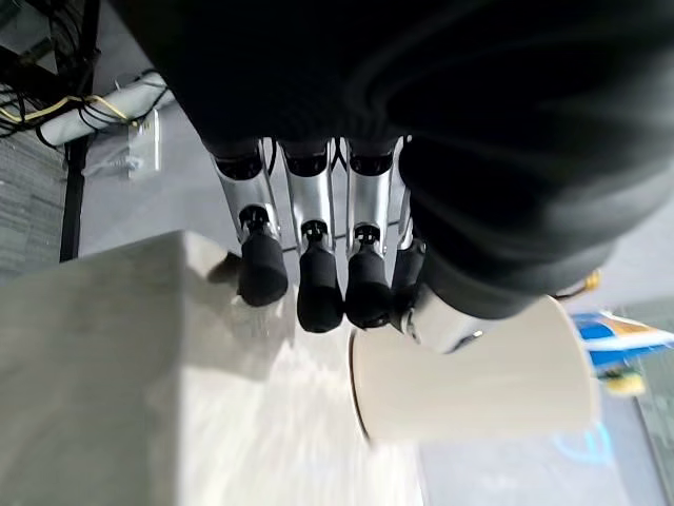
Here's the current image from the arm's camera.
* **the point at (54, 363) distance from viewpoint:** 0.087 m.
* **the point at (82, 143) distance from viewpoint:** 0.760 m.
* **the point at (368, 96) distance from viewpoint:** 0.062 m.
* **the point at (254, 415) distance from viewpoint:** 0.101 m.
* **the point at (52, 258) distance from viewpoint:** 0.720 m.
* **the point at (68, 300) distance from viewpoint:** 0.094 m.
